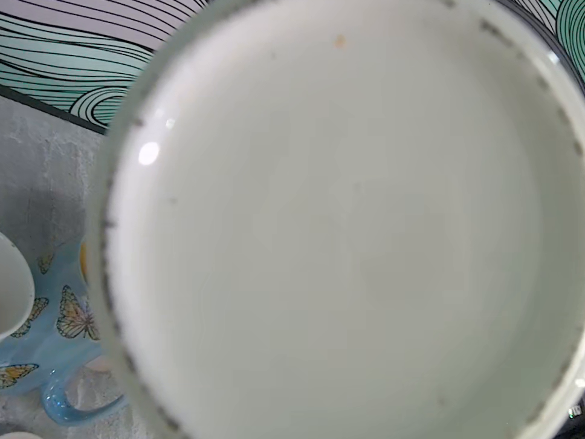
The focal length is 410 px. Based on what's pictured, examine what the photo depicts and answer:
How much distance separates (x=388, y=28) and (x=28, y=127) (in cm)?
58.4

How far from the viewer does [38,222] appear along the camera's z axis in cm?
48.7

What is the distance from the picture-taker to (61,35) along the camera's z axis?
544 mm

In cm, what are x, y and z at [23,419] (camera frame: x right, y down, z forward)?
(-20.6, 14.8, 37.6)

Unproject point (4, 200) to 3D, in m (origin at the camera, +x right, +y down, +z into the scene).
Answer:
(-0.269, -0.018, 0.463)

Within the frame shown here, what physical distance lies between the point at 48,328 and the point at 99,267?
31.1 centimetres

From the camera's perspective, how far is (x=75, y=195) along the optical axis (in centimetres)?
55.6

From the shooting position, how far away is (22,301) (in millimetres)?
318

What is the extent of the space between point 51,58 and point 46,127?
79 mm

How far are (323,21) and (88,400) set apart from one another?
46.2cm

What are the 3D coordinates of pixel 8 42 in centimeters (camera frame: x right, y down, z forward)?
(-30.2, -18.3, 52.6)

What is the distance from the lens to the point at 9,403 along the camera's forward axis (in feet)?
1.22

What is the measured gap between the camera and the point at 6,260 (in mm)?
326

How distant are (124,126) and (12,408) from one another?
0.40 meters

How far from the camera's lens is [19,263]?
0.33 metres

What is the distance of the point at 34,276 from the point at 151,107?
0.33 meters

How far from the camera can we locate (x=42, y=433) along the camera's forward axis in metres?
0.38

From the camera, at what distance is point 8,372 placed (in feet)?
1.14
